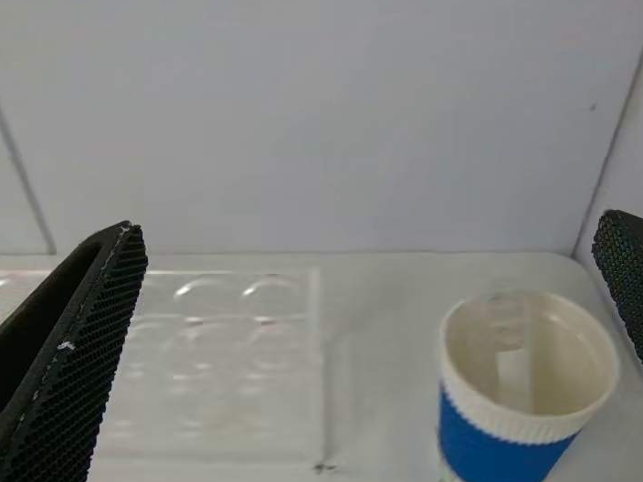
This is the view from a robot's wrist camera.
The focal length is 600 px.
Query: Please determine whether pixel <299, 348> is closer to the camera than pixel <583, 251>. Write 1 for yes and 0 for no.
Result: 1
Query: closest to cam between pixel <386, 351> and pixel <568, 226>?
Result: pixel <386, 351>
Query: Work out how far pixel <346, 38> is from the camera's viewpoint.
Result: about 35 centimeters
